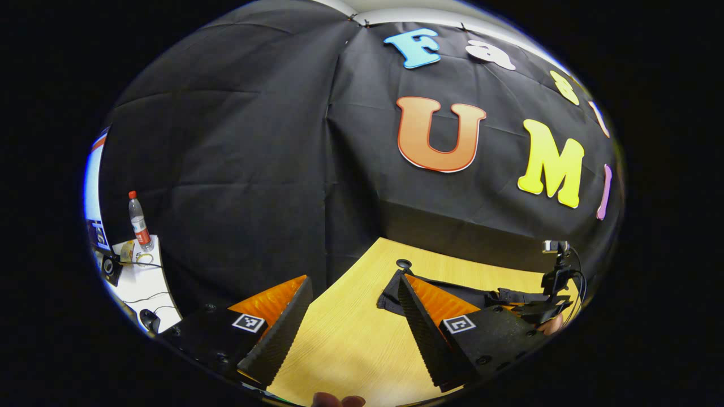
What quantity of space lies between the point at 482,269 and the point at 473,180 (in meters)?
0.357

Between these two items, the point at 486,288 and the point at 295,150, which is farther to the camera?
the point at 295,150

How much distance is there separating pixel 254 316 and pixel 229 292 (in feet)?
2.273

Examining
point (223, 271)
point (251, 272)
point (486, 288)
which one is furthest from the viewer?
point (251, 272)

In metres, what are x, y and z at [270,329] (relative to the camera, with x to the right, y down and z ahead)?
(-0.047, 0.072, 0.063)

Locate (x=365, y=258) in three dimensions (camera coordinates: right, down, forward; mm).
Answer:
(15, 188, 556)

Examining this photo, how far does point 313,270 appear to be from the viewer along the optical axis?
717 mm

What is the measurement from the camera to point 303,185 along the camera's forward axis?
0.610m

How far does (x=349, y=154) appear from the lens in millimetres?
618

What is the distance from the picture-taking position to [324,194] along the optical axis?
26.63 inches

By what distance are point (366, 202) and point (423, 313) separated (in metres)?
0.589

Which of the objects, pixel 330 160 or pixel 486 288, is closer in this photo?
pixel 486 288

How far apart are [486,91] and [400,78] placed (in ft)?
1.006

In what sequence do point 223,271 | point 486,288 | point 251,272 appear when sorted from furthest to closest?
point 251,272 → point 223,271 → point 486,288

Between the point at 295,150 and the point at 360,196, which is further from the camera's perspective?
the point at 360,196

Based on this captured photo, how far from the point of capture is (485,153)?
437mm

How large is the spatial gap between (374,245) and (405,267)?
162mm

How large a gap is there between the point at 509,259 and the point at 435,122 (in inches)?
24.20

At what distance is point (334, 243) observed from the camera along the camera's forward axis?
0.754 m

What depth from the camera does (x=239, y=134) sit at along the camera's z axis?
16.19 inches

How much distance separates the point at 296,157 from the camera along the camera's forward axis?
565mm

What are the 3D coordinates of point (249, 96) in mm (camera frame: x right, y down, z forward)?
(-346, -388, 380)

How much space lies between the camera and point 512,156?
1.286 ft
